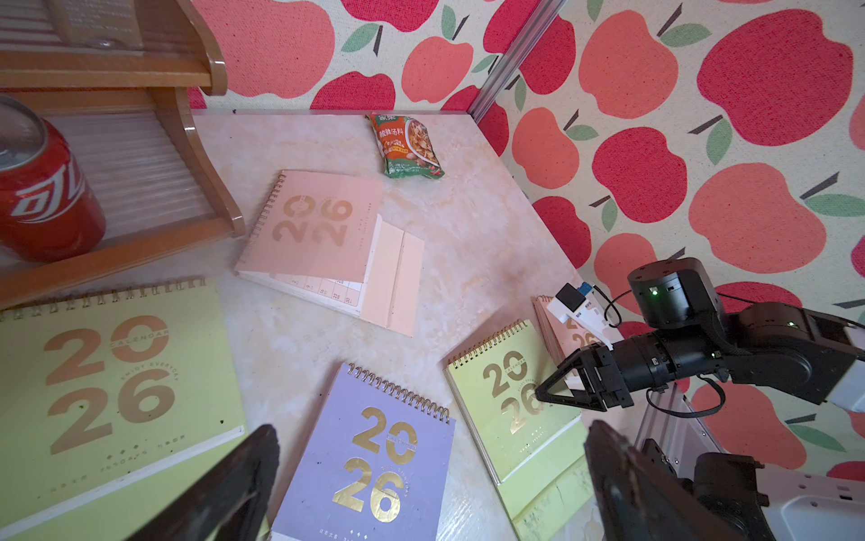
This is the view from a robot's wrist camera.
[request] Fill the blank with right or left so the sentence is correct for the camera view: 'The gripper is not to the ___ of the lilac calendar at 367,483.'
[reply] left
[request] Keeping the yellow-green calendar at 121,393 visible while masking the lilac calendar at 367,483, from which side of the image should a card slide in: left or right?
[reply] right
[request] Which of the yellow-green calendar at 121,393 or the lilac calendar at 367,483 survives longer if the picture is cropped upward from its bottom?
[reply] the yellow-green calendar
